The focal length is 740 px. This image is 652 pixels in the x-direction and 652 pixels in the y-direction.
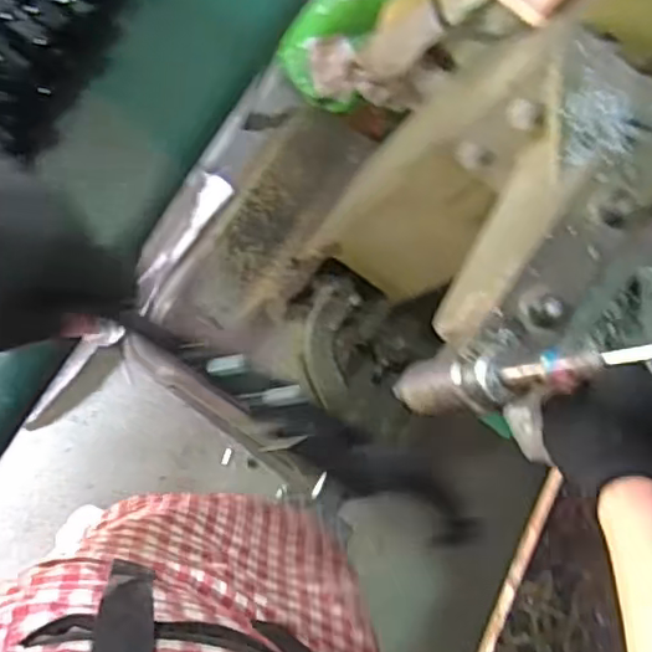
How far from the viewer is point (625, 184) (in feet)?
1.679

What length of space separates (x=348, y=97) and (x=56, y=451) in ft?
2.519

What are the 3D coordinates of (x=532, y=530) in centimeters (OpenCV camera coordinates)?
(15.4, 16.3, 60.4)

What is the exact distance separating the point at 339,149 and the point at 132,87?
78.7cm

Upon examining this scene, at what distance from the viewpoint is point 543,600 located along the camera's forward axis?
59.4 centimetres

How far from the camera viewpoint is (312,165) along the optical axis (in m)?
1.272

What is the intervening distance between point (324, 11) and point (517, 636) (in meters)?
1.089

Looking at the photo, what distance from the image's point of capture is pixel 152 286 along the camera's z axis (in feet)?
3.911

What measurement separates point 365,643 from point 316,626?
5.0cm

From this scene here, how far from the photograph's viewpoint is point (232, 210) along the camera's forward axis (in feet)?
4.025

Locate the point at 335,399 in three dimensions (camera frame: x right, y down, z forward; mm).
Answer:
(7, 119, 1178)

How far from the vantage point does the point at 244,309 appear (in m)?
1.184

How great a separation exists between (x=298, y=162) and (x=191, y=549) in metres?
0.805

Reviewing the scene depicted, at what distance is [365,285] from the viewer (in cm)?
114.0

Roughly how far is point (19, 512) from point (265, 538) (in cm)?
60.2

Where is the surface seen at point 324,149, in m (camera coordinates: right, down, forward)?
(-0.016, -0.282, 1.277)

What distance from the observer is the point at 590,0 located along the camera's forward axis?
58.1 cm

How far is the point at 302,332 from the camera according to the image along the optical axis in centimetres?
116.2
